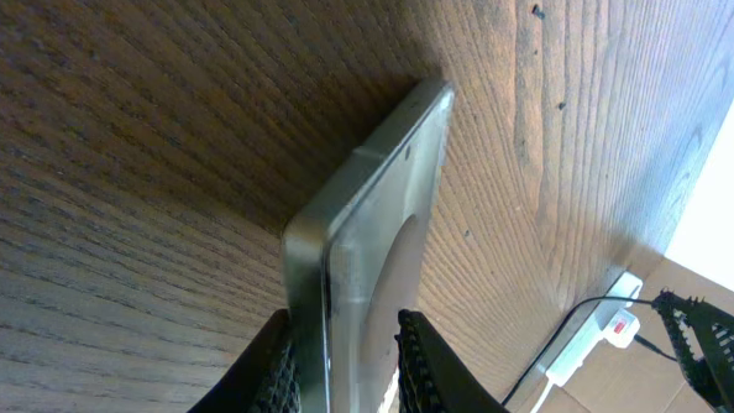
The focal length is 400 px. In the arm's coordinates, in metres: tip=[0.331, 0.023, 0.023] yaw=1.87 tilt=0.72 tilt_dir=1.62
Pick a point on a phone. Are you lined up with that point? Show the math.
Phone: pixel (372, 235)
Where the gripper would land if lowered straight down: (348, 322)
Error right in the image: about 0.012 m
Error up in the image: about 0.016 m
Image right, in the arm's axes = (cos(yaw), sin(yaw)) = (cos(1.87), sin(1.87)) = (-0.295, 0.956)
Image up, in the arm's axes = (-sin(yaw), cos(yaw)) = (-0.956, -0.295)
Move = error right * image right + error up * image up = 0.012 * (-0.295, 0.956) + 0.016 * (-0.956, -0.295) = (-0.019, 0.007) m
Goal = tip + move = (0.331, 0.023) + (-0.019, 0.007) = (0.312, 0.030) m
Distance to move = sqrt((-0.019)^2 + 0.007^2) = 0.02025 m
Lined up (within 0.02 m)? 0.02025 >= 0.02, so no
